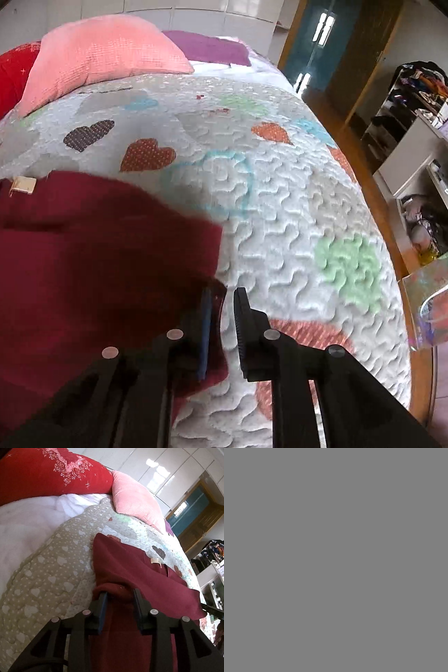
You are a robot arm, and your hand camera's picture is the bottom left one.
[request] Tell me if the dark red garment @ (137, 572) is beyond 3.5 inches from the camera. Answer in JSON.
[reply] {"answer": true}
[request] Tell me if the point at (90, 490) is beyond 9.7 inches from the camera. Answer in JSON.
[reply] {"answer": true}
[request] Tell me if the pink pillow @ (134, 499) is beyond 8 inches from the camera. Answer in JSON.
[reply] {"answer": true}
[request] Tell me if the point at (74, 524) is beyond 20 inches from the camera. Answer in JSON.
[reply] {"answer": false}
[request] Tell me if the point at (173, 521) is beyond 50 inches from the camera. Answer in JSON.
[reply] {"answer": true}
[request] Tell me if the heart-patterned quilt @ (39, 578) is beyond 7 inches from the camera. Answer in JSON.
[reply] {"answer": false}
